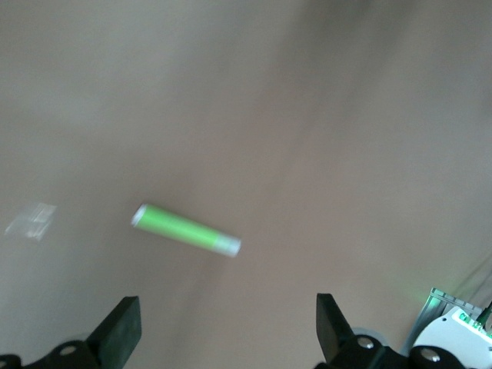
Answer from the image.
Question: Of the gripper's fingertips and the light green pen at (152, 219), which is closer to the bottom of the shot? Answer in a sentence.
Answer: The gripper's fingertips are closer to the bottom edge than the light green pen at (152, 219).

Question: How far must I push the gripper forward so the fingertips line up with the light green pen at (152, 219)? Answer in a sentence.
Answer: The fingertips would come level with the light green pen at (152, 219) after a forward move of 17.0 centimetres.

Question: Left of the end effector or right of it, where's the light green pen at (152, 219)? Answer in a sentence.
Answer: In this image, the light green pen at (152, 219) sits on the gripper's left.

